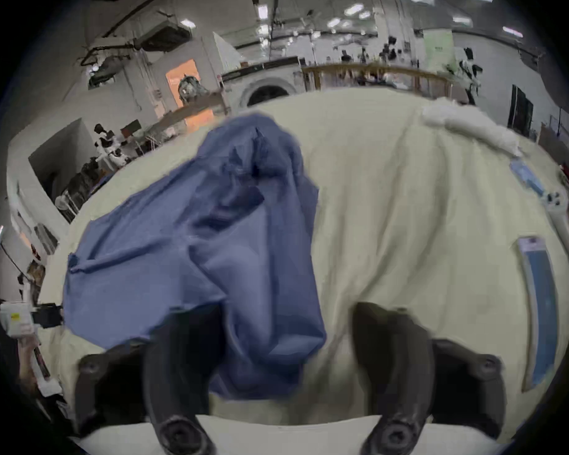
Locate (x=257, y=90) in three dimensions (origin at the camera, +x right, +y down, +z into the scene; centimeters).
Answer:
(-20.6, -102.3, 104.7)

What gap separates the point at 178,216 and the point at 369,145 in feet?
0.841

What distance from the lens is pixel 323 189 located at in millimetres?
168

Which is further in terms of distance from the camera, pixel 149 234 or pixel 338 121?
pixel 338 121

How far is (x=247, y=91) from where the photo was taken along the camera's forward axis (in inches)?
40.85

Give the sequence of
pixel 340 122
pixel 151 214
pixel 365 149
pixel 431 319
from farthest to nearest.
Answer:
pixel 340 122 → pixel 151 214 → pixel 365 149 → pixel 431 319

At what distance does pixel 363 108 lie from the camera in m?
0.296

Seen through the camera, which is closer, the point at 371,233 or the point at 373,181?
the point at 371,233

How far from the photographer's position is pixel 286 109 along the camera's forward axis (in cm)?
39.6

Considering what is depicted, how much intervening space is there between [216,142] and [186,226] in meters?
0.150

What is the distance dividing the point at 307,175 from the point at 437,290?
17.2 cm

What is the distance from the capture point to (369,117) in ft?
0.834

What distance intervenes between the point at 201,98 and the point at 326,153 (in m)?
1.465

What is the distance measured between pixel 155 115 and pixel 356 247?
6.636 metres

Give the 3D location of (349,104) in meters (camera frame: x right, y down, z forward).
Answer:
(0.154, -0.294, 0.333)

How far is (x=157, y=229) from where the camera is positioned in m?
0.190

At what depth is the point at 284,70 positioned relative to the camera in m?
0.930

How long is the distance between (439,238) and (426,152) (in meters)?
0.133

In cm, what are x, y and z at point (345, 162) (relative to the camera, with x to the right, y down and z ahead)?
(6.7, -7.2, 17.9)

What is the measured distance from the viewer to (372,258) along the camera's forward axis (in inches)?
4.22

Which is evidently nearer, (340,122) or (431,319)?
(431,319)

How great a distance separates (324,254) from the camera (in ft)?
0.398

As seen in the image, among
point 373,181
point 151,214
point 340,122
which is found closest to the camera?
point 373,181
